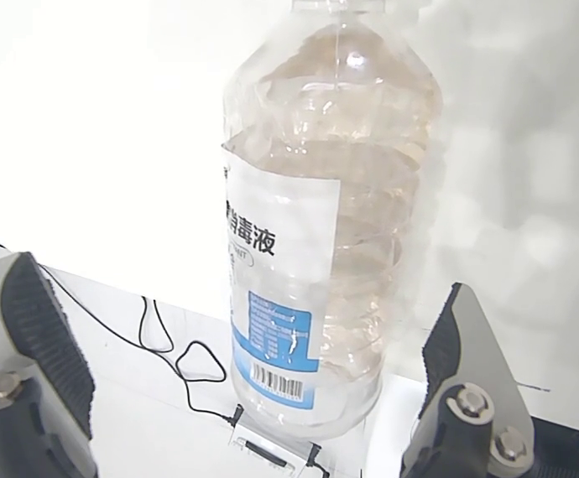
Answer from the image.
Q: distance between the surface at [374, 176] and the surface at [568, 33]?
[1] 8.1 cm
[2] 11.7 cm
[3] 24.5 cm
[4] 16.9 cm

[1] 8.1 cm

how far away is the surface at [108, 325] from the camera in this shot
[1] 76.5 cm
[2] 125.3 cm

[2] 125.3 cm

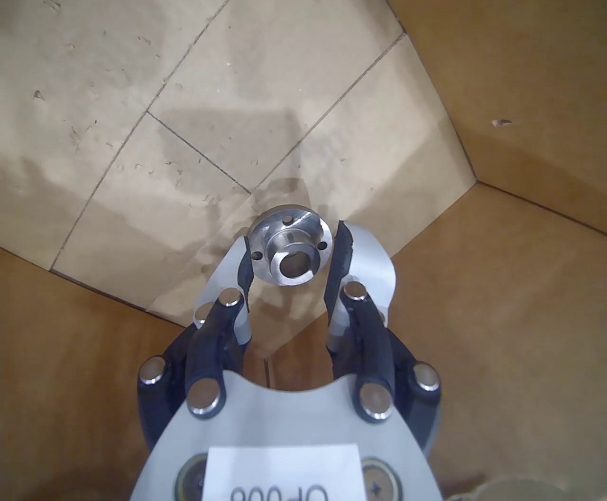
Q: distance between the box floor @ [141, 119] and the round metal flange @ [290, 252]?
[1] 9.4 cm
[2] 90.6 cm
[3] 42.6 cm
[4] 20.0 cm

[1] 9.4 cm

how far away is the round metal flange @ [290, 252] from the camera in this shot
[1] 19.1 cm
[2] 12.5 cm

[2] 12.5 cm

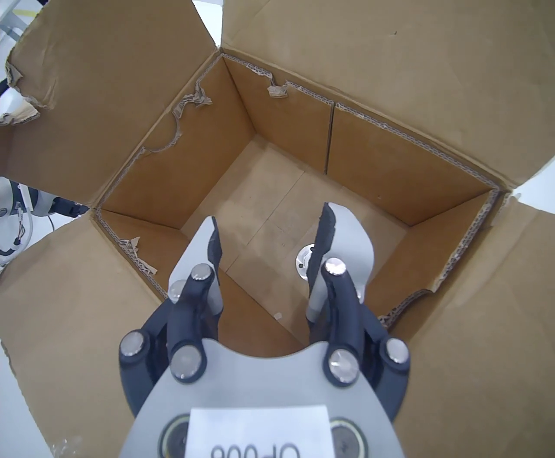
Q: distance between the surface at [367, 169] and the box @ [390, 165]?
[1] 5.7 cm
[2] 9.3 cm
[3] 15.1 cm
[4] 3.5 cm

[4] 3.5 cm

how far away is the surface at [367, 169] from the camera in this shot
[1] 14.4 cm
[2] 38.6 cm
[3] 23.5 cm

[3] 23.5 cm

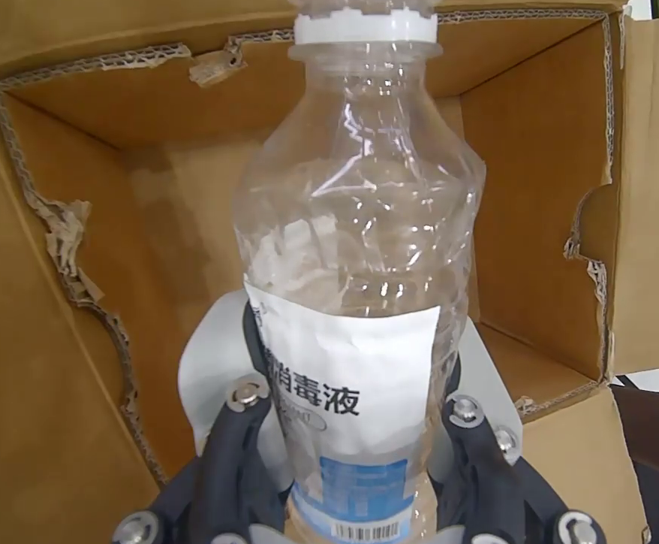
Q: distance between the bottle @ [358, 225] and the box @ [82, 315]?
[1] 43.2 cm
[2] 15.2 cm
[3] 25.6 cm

[2] 15.2 cm

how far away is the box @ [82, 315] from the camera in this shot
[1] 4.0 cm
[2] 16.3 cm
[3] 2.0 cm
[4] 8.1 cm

[2] 16.3 cm

